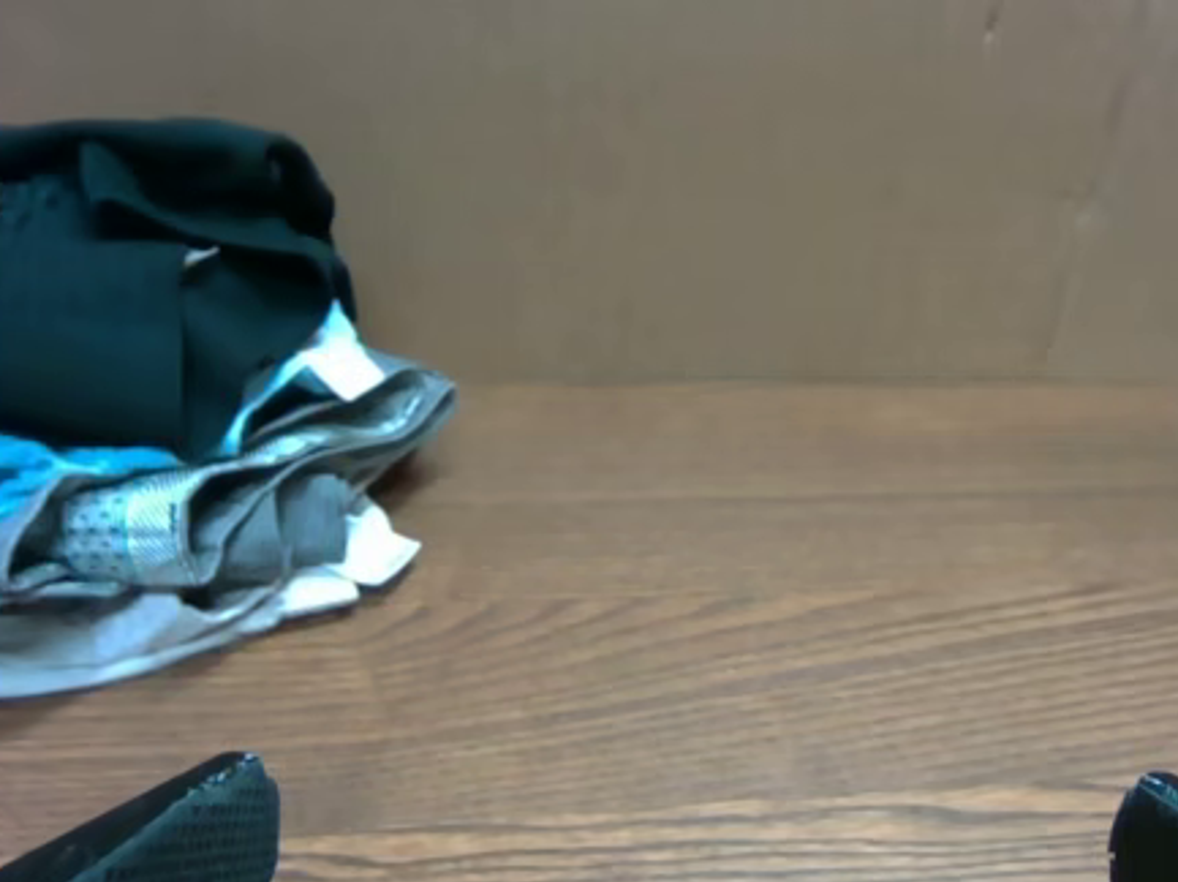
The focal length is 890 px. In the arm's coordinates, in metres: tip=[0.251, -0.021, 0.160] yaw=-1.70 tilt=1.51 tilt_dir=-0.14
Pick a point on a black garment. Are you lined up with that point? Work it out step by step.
Black garment: at (25, 314)
Going straight down, the gripper lands: below the image
Offset right in the image: about -0.226 m
Offset up in the image: about 0.221 m
Image right, in the arm's axes = (cos(yaw), sin(yaw)) = (cos(-1.70), sin(-1.70)) = (-0.129, -0.992)
Image up, in the arm's axes = (-sin(yaw), cos(yaw)) = (0.992, -0.129)
Move = offset right * image right + offset up * image up = -0.226 * (-0.129, -0.992) + 0.221 * (0.992, -0.129) = (0.248, 0.196) m
Goal = tip + move = (0.251, -0.021) + (0.248, 0.196) = (0.499, 0.175) m
Distance to move = sqrt(0.248^2 + 0.196^2) = 0.316 m
Lined up (within 0.02 m)? 0.316 >= 0.02, so no
